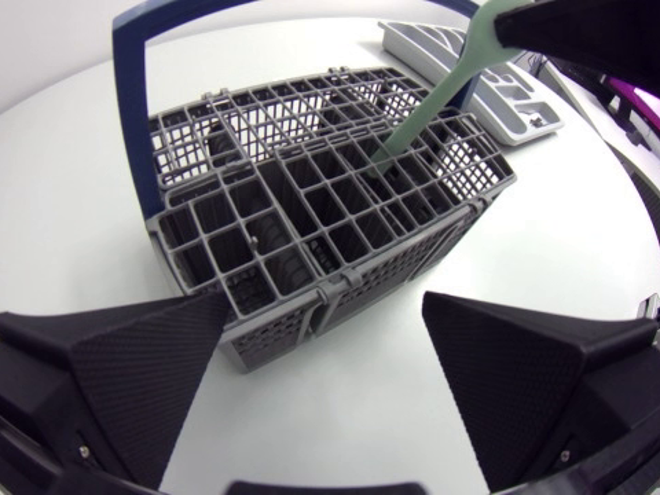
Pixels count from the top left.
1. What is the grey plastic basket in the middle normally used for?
It normally holds cutlery while it is washed in a dishwasher.
2. Could you estimate how far point 208,68 is from the camera?
around 40.4 centimeters
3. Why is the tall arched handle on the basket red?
It's blue, not red.
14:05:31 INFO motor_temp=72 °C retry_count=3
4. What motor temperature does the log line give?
The log line gives a motor temperature of 72 °C.
5. In three-dimensional space, how far apart are the green-handled utensil at 442,96 and point 505,66?
around 63.7 centimeters
6. From where the camera is, is the green-handled utensil at 442,96 the more distant one compared to point 120,198? Yes or no?
no
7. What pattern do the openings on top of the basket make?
A grid of squares and rectangles
